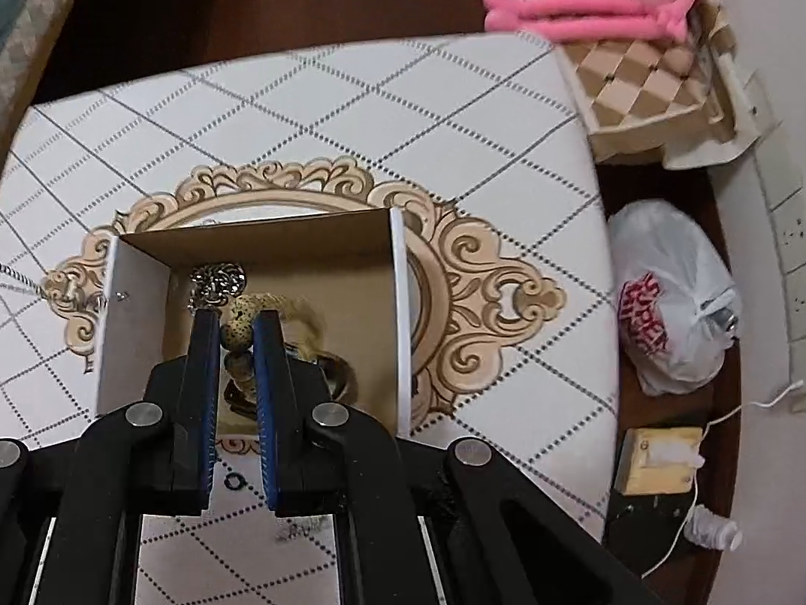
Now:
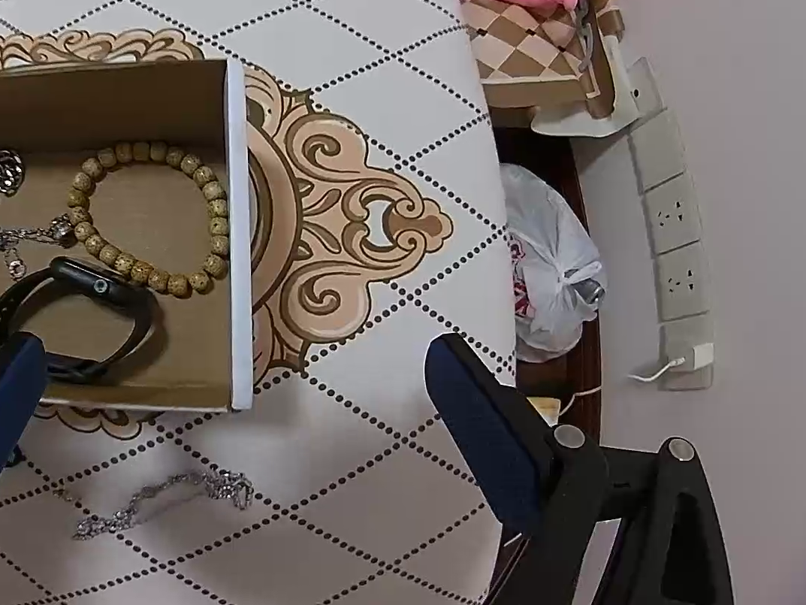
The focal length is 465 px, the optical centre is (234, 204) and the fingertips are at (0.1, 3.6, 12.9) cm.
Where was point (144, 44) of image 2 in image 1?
[326, 171]
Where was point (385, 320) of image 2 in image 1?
[513, 375]
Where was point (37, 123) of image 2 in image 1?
[256, 248]
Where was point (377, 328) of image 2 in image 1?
[506, 381]
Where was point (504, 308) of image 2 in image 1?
[606, 360]
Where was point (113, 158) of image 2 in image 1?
[314, 269]
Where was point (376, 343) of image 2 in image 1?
[505, 393]
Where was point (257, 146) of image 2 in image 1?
[418, 249]
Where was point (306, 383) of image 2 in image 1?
[454, 423]
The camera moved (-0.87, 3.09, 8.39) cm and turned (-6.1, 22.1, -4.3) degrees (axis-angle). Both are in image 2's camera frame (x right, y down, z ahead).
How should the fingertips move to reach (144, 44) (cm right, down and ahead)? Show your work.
Same point in image 1: (326, 171)
Lens distortion: too large to triangulate
Estimated depth ~ 24.8 cm
Right of the camera ~ -5.1 cm
Down from the camera ~ -9.0 cm
From the fingertips = (right, down, depth) - fingertips = (-5.1, -9.0, 24.8) - (0.1, 3.6, 12.9) = (-5.2, -12.6, 11.9) cm
Between the fingers? no
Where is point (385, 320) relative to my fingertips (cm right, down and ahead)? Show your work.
Same point in image 1: (513, 375)
Lens distortion: too large to triangulate
Estimated depth ~ 20.0 cm
Right of the camera ~ 6.9 cm
Down from the camera ~ 5.3 cm
From the fingertips = (right, down, depth) - fingertips = (6.9, 5.3, 20.0) - (0.1, 3.6, 12.9) = (6.8, 1.7, 7.1) cm
Between the fingers? no
